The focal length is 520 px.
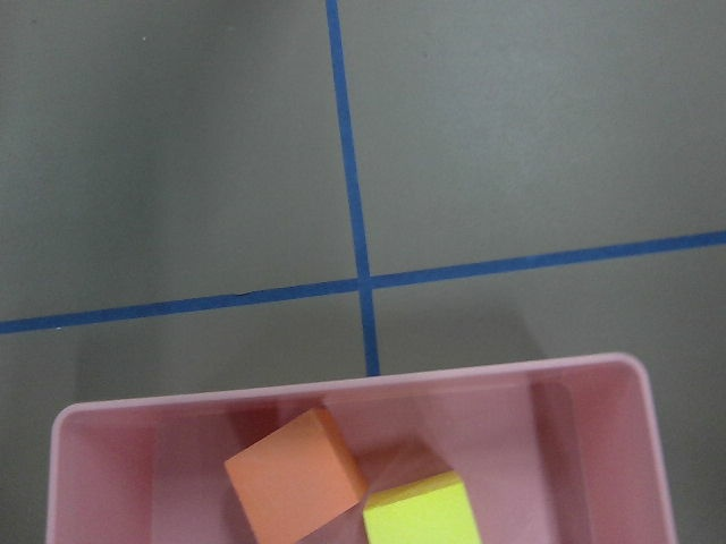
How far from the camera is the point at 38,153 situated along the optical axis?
449mm

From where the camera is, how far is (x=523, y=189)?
1.338 feet

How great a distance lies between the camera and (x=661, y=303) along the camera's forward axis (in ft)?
1.248

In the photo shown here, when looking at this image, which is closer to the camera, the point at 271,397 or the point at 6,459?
the point at 271,397

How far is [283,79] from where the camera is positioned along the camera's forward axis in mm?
448

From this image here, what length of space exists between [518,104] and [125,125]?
13.06 inches

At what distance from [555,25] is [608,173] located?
0.138m

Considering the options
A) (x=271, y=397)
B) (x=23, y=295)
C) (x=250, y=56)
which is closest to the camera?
(x=271, y=397)

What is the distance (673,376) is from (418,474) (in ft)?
0.632

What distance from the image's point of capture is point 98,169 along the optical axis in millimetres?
441

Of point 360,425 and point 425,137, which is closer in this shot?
point 360,425

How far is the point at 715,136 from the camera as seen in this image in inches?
15.97

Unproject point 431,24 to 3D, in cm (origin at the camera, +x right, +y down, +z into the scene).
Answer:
(5.9, -21.1, 44.8)

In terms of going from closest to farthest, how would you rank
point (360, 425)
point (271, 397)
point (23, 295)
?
1. point (271, 397)
2. point (360, 425)
3. point (23, 295)

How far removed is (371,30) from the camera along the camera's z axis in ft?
1.483

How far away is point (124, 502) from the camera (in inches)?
13.40

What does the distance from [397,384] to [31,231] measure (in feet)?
1.116

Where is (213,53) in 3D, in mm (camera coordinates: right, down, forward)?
(-131, -190, 459)

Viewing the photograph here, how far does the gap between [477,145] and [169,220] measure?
256 millimetres

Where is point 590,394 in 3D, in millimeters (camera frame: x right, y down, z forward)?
(147, 81, 339)

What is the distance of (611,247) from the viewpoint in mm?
393

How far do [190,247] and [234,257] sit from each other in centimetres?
3.8
